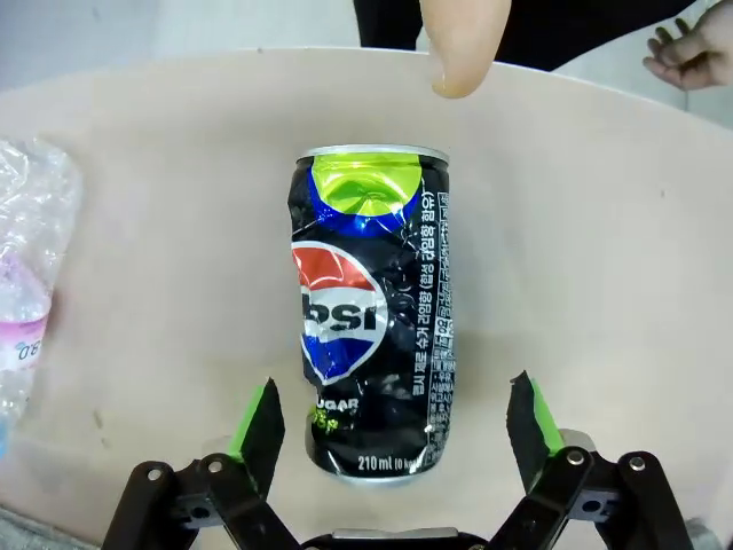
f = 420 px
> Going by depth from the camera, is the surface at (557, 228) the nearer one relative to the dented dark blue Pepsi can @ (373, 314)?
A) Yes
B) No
B)
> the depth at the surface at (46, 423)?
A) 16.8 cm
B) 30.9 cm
A)
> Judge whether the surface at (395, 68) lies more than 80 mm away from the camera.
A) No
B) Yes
B)
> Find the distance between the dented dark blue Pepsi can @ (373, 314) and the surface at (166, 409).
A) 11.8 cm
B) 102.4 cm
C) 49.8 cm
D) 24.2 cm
A)
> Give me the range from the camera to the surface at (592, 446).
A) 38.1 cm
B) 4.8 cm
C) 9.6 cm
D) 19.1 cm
C)
